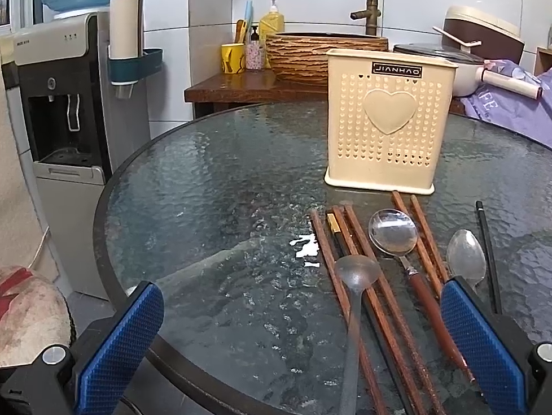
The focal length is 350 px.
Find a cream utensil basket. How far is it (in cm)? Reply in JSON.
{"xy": [389, 101], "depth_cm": 35.4}
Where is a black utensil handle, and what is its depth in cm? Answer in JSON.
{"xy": [330, 219], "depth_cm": 33.5}
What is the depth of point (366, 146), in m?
0.386
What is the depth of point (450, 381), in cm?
17.6
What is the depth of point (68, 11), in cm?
71.8
